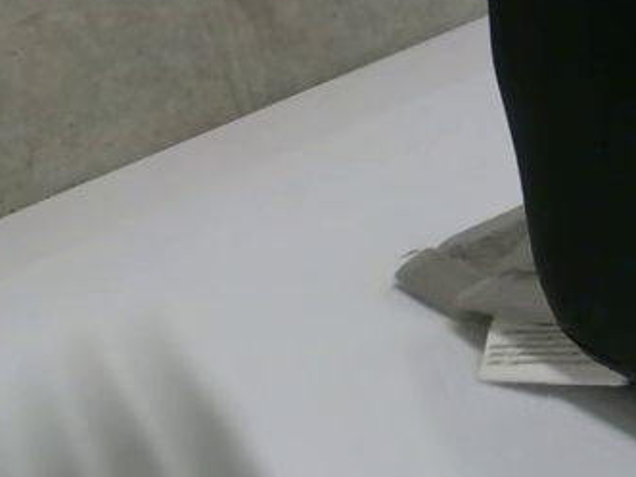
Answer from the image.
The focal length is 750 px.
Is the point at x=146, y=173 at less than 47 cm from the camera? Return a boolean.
false
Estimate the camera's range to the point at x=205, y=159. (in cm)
I'd say 59.9 cm.
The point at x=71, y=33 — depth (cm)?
Around 59.6 cm.
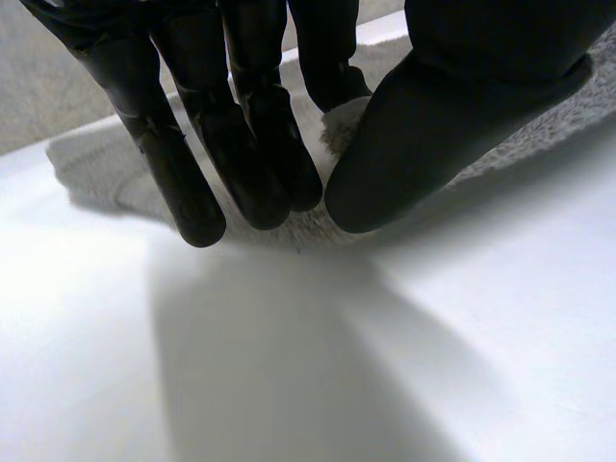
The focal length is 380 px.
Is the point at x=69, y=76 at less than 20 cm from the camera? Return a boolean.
false
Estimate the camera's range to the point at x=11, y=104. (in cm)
I'd say 51.5 cm.
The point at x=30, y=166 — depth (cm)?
Around 43.8 cm.
